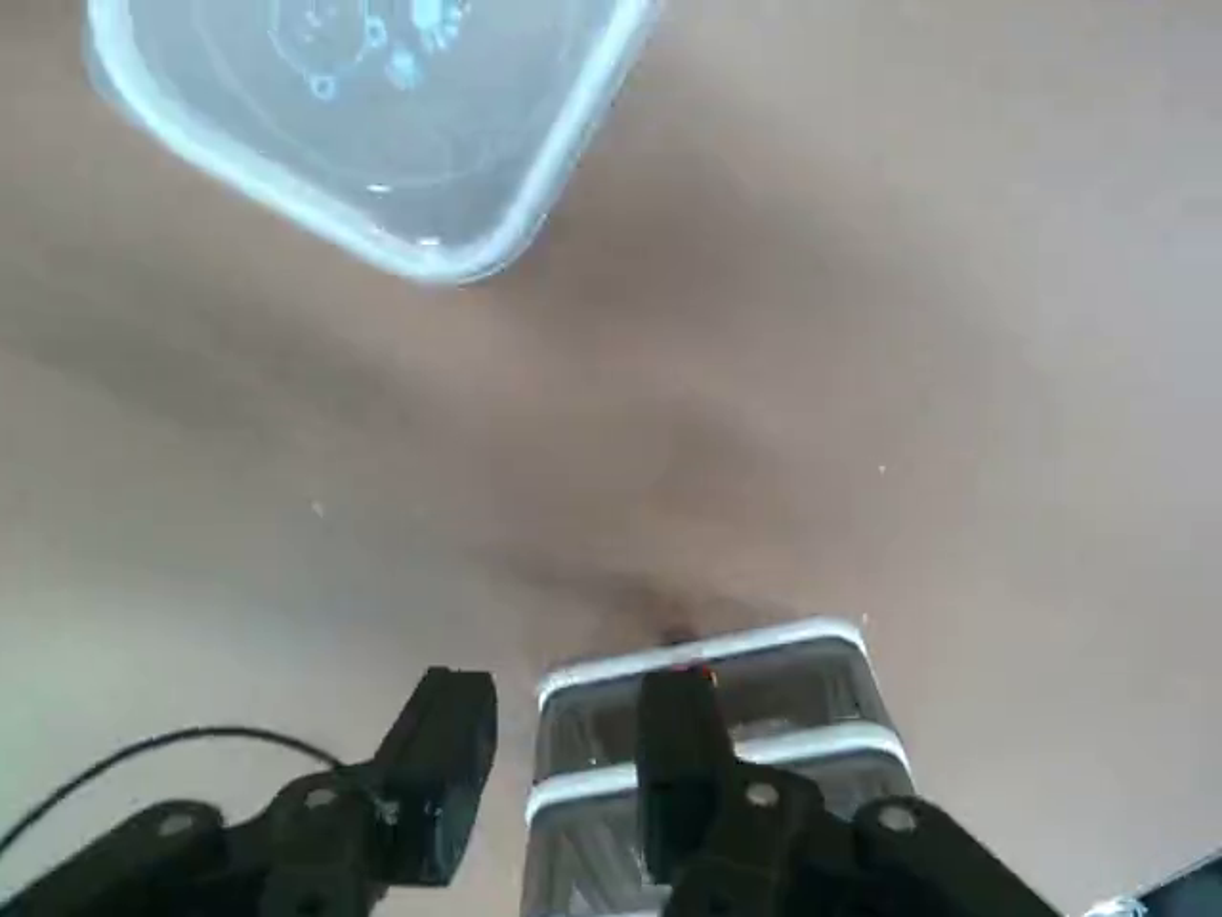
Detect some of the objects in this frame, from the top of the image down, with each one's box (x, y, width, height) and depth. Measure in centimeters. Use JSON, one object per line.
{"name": "clear plastic container", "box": [86, 0, 575, 283], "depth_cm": 18.9}
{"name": "clear plastic container", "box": [535, 617, 355, 164], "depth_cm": 26.5}
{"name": "clear plastic container", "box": [519, 724, 394, 193], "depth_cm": 23.2}

